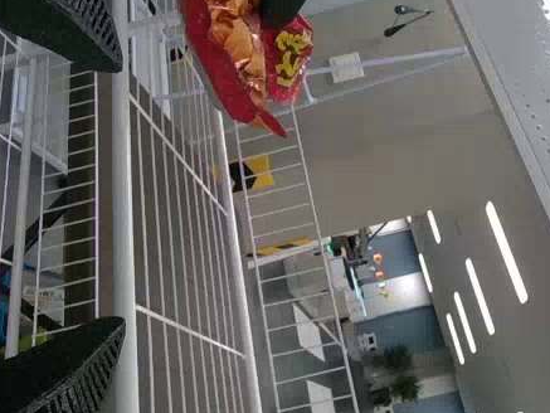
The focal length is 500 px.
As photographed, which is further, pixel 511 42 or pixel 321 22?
pixel 321 22

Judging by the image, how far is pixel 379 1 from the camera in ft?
6.553

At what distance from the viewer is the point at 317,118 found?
183.9 centimetres

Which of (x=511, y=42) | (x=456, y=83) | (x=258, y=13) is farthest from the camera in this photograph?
(x=456, y=83)

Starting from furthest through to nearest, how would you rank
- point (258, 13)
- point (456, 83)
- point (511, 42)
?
point (456, 83)
point (511, 42)
point (258, 13)

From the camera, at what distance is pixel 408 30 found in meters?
1.898

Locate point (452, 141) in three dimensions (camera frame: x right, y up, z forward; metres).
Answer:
(0.667, 0.244, 1.810)

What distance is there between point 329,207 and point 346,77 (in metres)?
0.567

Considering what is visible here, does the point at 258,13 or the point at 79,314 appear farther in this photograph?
the point at 79,314

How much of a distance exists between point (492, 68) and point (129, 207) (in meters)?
0.480

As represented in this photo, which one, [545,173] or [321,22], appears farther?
[321,22]

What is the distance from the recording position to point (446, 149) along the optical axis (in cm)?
185.1

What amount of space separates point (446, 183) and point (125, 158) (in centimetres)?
196.1

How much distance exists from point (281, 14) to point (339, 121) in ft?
4.652

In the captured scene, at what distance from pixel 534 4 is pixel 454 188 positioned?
5.397ft

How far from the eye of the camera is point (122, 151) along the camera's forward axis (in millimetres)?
347

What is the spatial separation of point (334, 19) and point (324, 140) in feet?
1.905

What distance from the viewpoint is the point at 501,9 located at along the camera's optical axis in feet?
2.047

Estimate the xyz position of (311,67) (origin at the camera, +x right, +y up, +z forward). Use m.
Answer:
(0.145, 0.553, 1.946)

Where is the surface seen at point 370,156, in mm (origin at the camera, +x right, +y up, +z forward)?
(354, 184, 1808)

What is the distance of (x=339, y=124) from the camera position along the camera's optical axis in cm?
180.8

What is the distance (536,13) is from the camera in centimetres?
60.9

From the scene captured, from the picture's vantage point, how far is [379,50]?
6.207 ft
